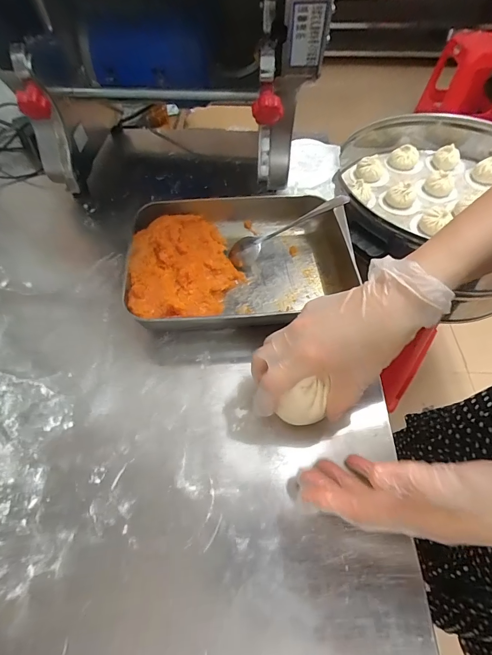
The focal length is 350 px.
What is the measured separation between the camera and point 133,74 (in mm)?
497

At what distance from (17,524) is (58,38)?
543 millimetres

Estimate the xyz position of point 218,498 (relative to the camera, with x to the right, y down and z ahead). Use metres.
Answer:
(-0.023, 0.142, 0.293)

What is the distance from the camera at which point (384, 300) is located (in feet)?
0.822

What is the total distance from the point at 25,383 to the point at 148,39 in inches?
17.74

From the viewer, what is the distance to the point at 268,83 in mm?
390

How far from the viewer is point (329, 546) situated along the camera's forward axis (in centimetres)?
27.8

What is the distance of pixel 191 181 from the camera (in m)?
0.562

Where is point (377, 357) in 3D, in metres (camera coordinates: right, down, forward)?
(0.097, 0.022, 0.260)

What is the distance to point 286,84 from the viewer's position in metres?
0.390

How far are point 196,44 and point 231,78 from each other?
10.3 centimetres

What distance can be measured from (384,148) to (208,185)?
635 mm

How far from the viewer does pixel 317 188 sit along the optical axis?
20.85 inches

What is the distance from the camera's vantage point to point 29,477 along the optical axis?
30.4 cm

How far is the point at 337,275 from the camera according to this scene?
438 millimetres

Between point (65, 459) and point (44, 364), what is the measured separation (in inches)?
4.25

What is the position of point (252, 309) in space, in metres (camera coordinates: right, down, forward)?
(0.007, -0.022, 0.413)

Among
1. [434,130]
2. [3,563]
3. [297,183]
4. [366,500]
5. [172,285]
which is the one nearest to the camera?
[366,500]

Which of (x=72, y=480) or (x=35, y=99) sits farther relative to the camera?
(x=35, y=99)

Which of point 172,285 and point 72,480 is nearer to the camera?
point 72,480

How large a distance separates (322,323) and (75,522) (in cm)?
25.4

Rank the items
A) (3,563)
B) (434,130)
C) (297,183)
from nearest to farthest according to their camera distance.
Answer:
1. (3,563)
2. (297,183)
3. (434,130)

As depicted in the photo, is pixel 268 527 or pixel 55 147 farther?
pixel 55 147
